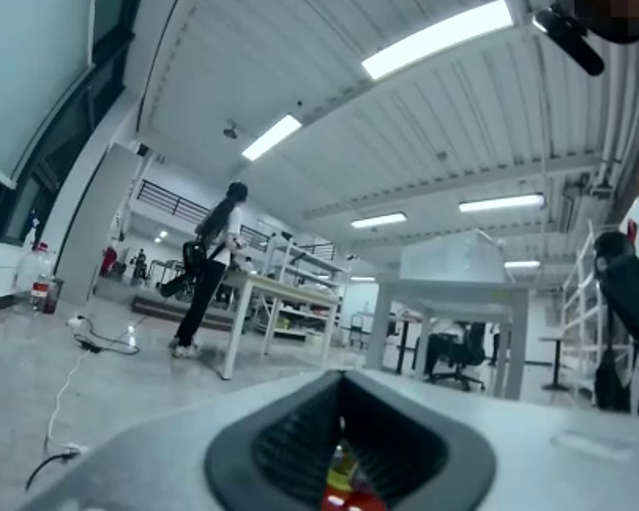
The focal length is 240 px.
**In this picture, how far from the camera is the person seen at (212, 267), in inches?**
Roughly 67 in from the viewpoint.

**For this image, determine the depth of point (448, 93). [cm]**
Depth: 187 cm.

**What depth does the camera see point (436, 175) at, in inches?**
That's 122 in.

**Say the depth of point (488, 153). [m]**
Looks like 2.39 m.

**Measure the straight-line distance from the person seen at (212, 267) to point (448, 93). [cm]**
Best guess: 264 cm.

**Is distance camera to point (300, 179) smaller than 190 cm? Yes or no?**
no

